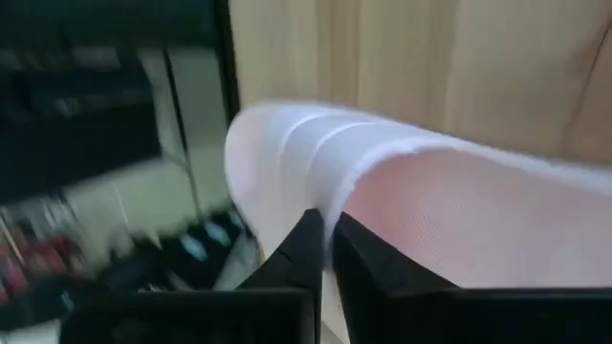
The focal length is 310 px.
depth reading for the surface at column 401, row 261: 69 mm
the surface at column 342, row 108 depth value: 200 mm
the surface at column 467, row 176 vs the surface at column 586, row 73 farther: the surface at column 467, row 176
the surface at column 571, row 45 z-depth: 119 mm
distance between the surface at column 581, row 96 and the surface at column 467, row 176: 53 mm
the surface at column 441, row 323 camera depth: 41 mm
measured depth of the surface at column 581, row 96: 123 mm
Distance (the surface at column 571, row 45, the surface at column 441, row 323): 135 mm
